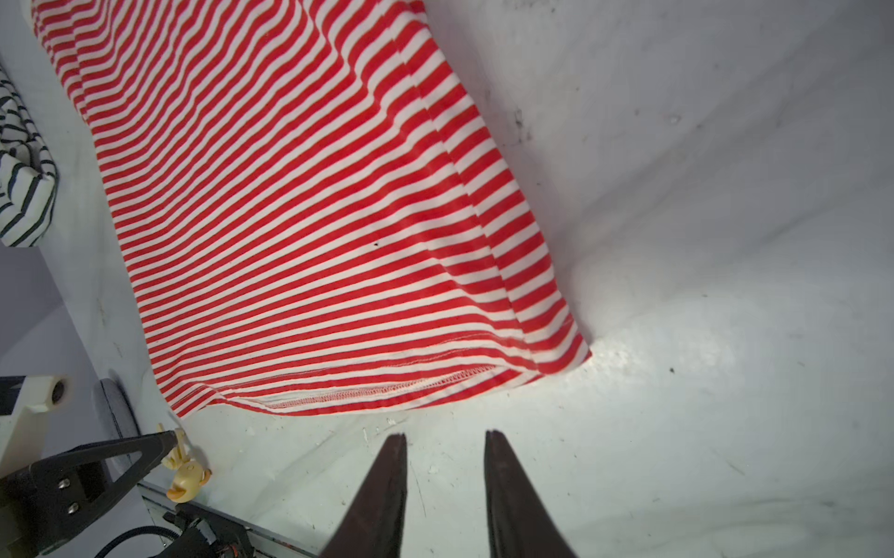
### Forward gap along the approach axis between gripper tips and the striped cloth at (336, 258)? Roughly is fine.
The axial distance from the jaws to the striped cloth at (336, 258) is 11 centimetres.

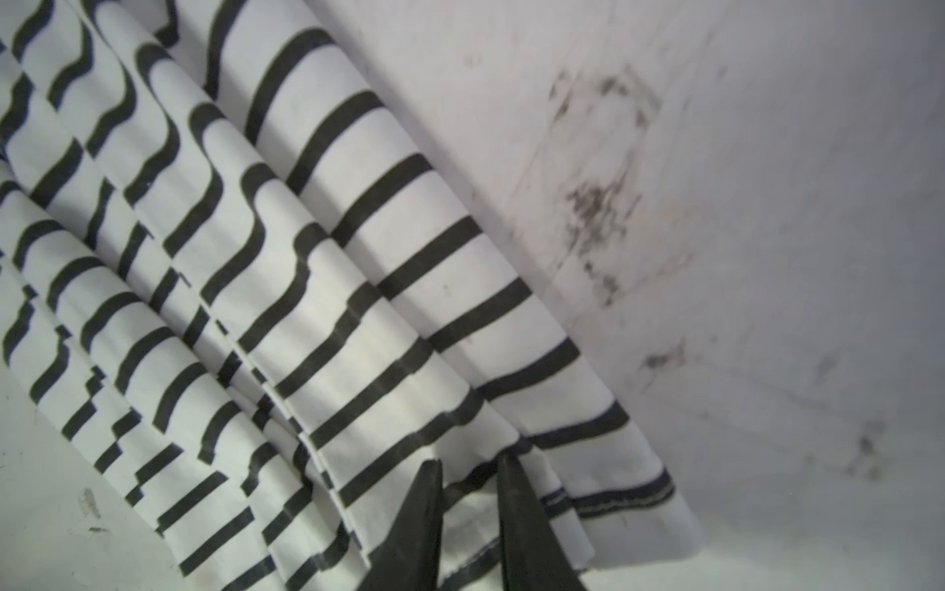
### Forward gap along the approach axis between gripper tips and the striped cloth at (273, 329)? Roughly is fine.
The axial distance from the jaws to the striped cloth at (273, 329) is 2 centimetres.

